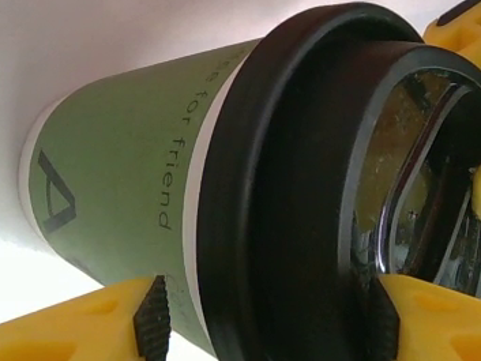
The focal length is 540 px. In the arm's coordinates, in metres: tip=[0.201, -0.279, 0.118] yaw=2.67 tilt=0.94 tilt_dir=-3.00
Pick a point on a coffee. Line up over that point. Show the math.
Coffee: pixel (119, 185)
Where the gripper would land: (264, 303)
Offset right in the image ≈ -0.005 m
Offset up in the image ≈ 0.019 m
Image right, in the arm's axes = (cos(yaw), sin(yaw)) = (cos(2.67), sin(2.67)) = (-0.891, 0.454)
Image up, in the arm's axes = (-sin(yaw), cos(yaw)) = (-0.454, -0.891)
Move = offset right × image right + offset up × image up = -0.005 × (-0.891, 0.454) + 0.019 × (-0.454, -0.891) = (-0.004, -0.019) m
New position = tip + move = (0.201, -0.279) + (-0.004, -0.019) = (0.197, -0.298) m
Length of the move = √((-0.004)² + (-0.019)²) = 0.019 m
Lined up to begin with (within 0.02 m)? 0.019 < 0.02, so yes
